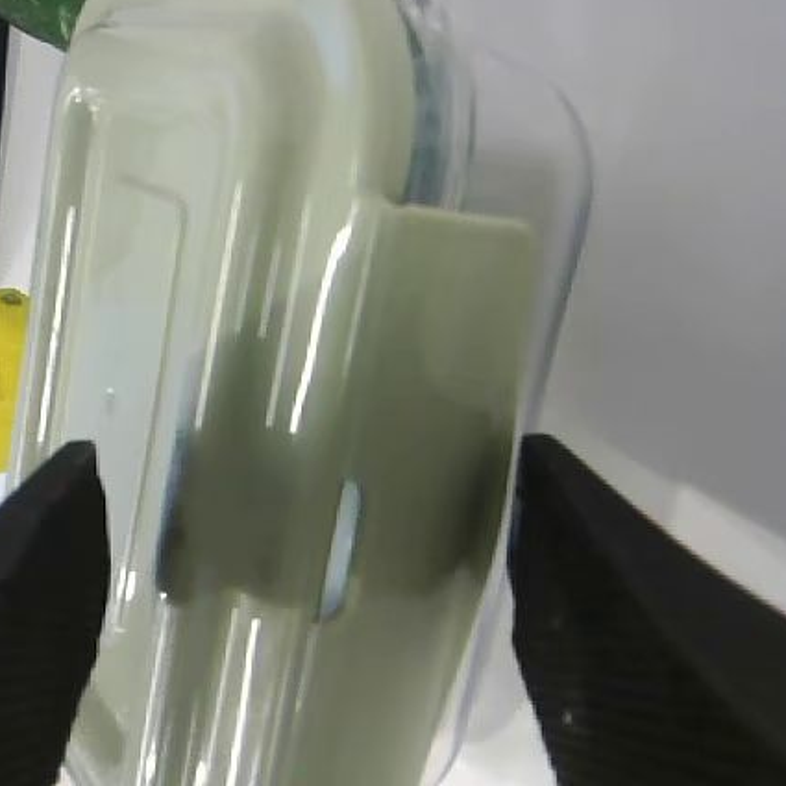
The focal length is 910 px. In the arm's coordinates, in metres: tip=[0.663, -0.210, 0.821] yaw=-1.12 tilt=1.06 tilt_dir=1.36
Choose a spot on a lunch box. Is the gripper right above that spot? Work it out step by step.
Lunch box: pixel (270, 269)
Going straight down, the gripper lands at: (303, 500)
Error right in the picture ~ 0.009 m (as if seen from straight overhead; perspective puts the point's pixel left of the landing spot)
Error up in the picture ~ 0.029 m
Picture right, in the arm's axes = (cos(yaw), sin(yaw)) = (cos(-1.12), sin(-1.12)) = (0.436, -0.900)
Picture up, in the arm's axes = (-sin(yaw), cos(yaw)) = (0.900, 0.436)
Move = error right * picture right + error up * picture up = 0.009 * (0.436, -0.900) + 0.029 * (0.900, 0.436) = (0.030, 0.005) m
Target = tip + move = (0.663, -0.210) + (0.030, 0.005) = (0.693, -0.205) m
Length of the move = sqrt(0.030**2 + 0.005**2) = 0.030 m
Lined up (within 0.02 m)? 0.030 >= 0.02, so no
